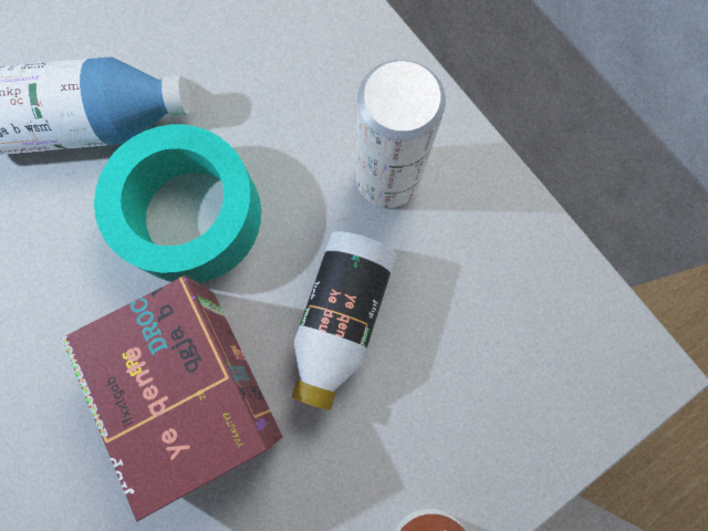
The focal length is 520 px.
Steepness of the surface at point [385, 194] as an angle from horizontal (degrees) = 90
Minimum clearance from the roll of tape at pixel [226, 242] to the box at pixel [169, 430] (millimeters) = 10
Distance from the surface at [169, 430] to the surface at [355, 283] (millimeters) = 153
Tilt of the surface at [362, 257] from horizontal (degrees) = 7
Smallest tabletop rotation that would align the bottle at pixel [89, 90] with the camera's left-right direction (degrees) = 6
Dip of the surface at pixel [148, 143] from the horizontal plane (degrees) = 0
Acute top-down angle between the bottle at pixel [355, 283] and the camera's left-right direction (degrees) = 72
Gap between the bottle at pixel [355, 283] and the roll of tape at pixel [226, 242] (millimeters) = 61
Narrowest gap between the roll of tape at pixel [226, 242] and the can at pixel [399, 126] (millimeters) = 82
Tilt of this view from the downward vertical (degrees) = 12
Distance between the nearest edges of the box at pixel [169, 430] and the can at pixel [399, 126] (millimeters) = 144
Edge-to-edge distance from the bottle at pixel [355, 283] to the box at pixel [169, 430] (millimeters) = 22
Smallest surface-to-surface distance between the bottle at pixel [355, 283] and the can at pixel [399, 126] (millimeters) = 41
